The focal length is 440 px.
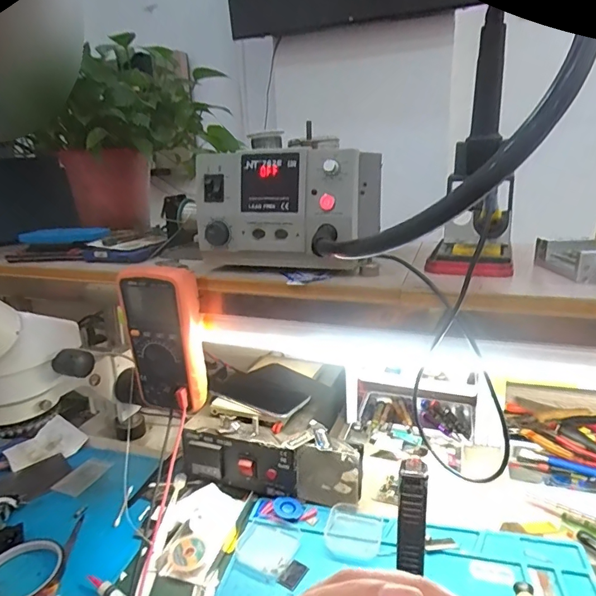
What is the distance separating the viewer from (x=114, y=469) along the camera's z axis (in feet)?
2.154

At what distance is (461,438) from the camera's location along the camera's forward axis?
0.685 metres

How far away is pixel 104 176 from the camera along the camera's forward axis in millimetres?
735

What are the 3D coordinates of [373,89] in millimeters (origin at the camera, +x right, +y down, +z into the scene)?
(235, -648, 1374)

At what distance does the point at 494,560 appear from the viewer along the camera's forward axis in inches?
19.13

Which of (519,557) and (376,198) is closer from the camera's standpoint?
(519,557)

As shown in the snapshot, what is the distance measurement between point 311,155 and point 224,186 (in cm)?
11.0

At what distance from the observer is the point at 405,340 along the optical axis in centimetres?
71.8

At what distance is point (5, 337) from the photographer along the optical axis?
0.445 m

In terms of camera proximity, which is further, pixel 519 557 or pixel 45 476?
pixel 45 476

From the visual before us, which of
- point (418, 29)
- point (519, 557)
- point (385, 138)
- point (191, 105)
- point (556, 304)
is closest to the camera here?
point (556, 304)

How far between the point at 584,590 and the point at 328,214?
463mm

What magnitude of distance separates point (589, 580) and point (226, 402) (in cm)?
45.8

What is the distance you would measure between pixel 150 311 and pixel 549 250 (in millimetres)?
470

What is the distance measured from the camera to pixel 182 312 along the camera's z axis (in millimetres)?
505

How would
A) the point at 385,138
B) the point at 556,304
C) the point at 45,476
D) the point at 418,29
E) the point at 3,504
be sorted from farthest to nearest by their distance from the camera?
the point at 385,138 > the point at 418,29 > the point at 45,476 > the point at 3,504 > the point at 556,304

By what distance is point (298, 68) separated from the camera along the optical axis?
1.345 metres

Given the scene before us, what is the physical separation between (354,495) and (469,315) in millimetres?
276

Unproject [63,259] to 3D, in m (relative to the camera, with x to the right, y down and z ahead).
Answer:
(-0.350, -0.057, 0.663)

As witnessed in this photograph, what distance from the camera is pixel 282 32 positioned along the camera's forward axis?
1.273m

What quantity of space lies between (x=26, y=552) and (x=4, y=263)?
1.283 feet

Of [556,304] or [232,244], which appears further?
[232,244]

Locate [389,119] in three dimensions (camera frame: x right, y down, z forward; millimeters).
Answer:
(292, -570, 1416)
